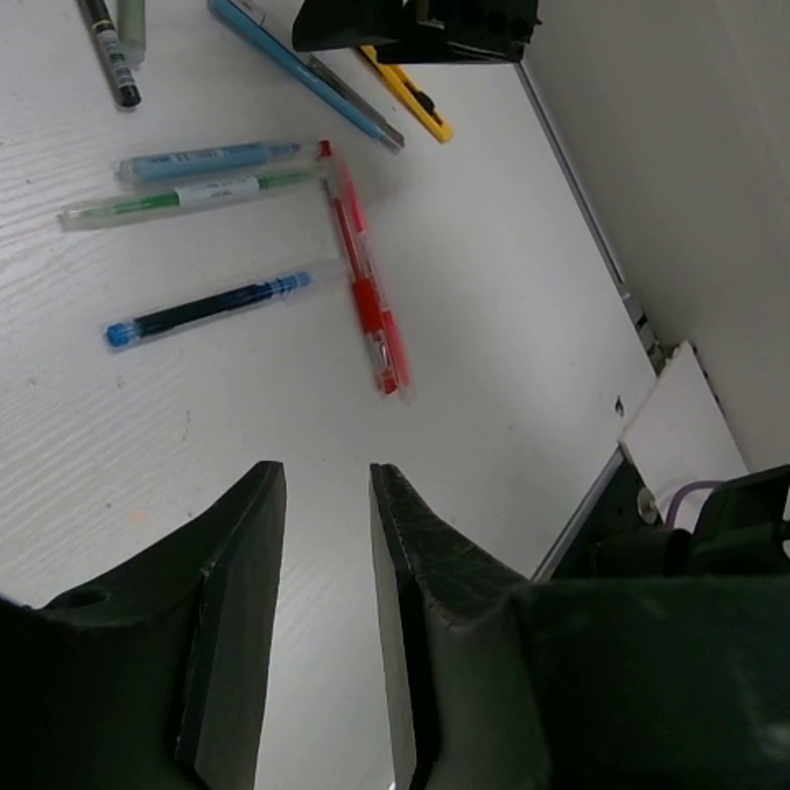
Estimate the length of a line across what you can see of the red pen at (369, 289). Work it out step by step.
Physical size ≈ 15.1 cm
Opposite edges: (329, 144), (397, 392)
Apparent size = sqrt((397 - 329)^2 + (392 - 144)^2) = 257 px
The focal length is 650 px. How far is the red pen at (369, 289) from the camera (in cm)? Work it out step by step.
Depth = focal length * physical size / apparent size = 650 * 15.1 / 257 = 38.2 cm
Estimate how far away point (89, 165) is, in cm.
28.1
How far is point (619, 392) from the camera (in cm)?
54.2
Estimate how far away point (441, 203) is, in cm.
43.6
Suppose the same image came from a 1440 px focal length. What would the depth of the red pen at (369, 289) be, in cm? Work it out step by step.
Depth = focal length * physical size / apparent size = 1440 * 15.1 / 257 = 84.6 cm
